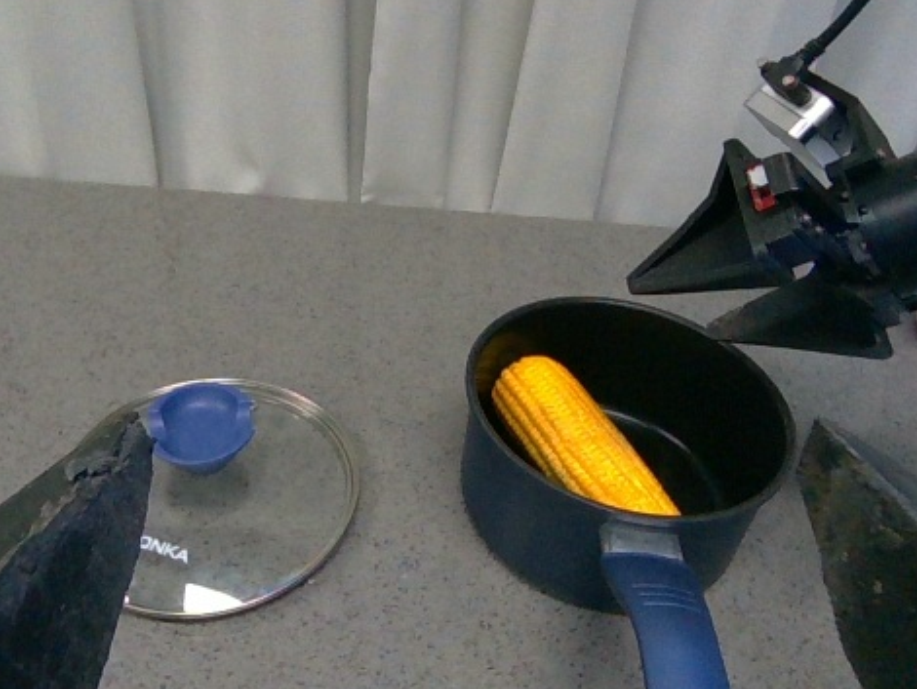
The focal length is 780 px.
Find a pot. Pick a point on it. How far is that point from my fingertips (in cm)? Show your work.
Where the fingertips would meet: pixel (475, 441), depth ≈ 10.2 cm
Pot: pixel (685, 395), depth ≈ 46.2 cm
Forward = object depth - fingertip depth = 46.2 - 10.2 = 36.0 cm
Right of the fingertips ≈ 16.1 cm
Down from the fingertips ≈ 3.8 cm
Straight-line distance = √(forward² + right² + down²) = √(36.0² + 16.1² + 3.8²) = 39.6 cm
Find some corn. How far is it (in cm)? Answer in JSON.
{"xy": [547, 408], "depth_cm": 42.7}
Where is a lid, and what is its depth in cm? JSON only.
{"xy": [252, 502], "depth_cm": 42.8}
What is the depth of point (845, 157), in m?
0.325
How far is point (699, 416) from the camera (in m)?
0.457
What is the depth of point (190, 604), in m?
0.372
